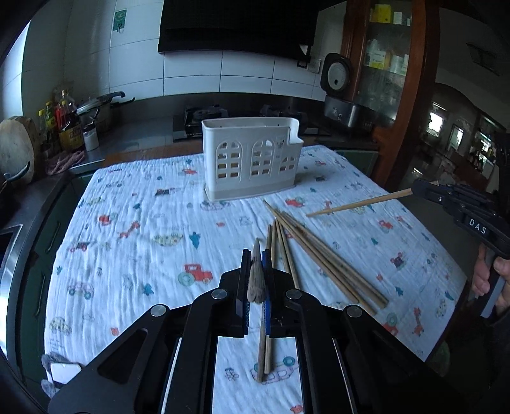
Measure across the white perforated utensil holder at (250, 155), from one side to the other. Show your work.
True span ≈ 15.5 cm
Edges: (251, 117), (255, 195)
Span in pixels = sqrt((255 - 251)^2 + (195 - 117)^2) = 78 px
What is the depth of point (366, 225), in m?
0.352
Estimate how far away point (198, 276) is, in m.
0.237
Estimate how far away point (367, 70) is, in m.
0.947
